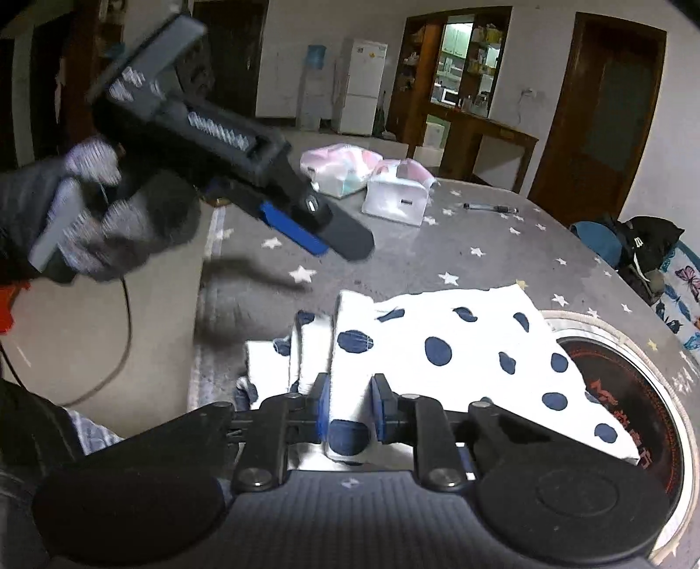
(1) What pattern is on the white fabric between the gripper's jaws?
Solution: Dark blue polka dots
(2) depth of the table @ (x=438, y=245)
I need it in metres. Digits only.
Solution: 0.409
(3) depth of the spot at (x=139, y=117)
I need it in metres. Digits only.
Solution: 0.121
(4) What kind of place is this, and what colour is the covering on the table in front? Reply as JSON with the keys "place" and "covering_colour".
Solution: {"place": "a room in a home", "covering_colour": "grey"}
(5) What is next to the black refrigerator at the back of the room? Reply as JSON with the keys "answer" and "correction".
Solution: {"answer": "a water dispenser with a blue bottle on top", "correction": "the refrigerator is white, not black"}
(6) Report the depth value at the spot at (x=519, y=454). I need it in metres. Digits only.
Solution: 0.060
